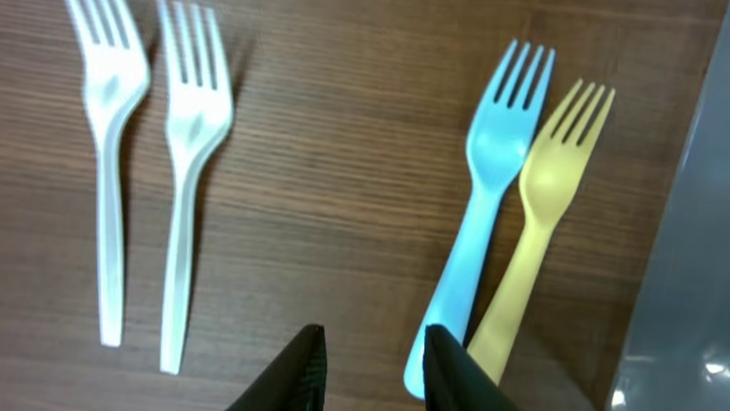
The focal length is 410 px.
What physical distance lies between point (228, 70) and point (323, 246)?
0.279ft

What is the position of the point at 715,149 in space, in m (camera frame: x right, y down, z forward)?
(0.145, -0.023, 0.160)

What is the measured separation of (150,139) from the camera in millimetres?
179

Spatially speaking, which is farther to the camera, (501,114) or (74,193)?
(74,193)

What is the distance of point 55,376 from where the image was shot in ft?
0.689

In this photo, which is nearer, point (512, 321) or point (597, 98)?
point (597, 98)

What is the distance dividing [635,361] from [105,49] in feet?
0.890

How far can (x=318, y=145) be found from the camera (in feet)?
0.569

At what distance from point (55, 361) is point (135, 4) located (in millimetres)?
177

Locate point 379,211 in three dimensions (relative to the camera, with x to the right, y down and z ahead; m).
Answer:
(0.007, 0.003, 0.178)

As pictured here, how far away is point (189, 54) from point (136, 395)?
0.169 m

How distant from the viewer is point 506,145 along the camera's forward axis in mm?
162

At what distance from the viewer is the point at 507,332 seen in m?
0.183

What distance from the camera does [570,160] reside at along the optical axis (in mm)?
164

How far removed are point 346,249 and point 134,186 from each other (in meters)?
0.099

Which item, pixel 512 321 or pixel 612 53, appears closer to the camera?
pixel 612 53

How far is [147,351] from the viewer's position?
0.664 ft

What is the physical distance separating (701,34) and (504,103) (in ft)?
0.263

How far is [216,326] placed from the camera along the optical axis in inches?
7.73

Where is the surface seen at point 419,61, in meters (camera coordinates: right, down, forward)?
(0.022, -0.058, 0.163)

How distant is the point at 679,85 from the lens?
0.156 metres
